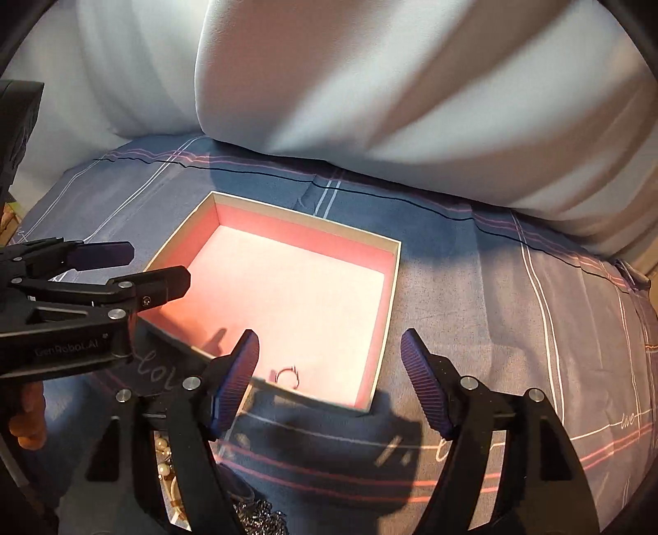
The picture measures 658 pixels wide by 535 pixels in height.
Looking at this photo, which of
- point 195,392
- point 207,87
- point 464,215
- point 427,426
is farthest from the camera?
point 464,215

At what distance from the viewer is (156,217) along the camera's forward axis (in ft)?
0.911

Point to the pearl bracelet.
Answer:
[163, 457]

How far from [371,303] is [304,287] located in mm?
65

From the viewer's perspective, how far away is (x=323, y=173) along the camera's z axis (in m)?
0.351

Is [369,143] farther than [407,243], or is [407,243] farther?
[407,243]

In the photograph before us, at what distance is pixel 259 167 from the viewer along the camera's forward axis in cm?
35.0

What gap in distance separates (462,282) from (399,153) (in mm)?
153

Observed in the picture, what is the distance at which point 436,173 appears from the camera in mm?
263

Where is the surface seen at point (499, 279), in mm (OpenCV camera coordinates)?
(207, 17, 255)

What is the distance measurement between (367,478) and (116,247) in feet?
0.824

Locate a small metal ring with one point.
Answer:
(287, 375)

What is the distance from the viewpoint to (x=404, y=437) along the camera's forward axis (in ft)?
0.506

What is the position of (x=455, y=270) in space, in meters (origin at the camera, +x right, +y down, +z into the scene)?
(0.143, 0.005, 0.258)

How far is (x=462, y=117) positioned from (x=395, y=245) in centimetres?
14.6

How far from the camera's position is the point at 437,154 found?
9.02 inches

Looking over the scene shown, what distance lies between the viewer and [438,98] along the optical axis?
17.9 centimetres

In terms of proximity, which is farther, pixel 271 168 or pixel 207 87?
pixel 271 168

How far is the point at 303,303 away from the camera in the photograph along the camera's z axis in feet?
0.746
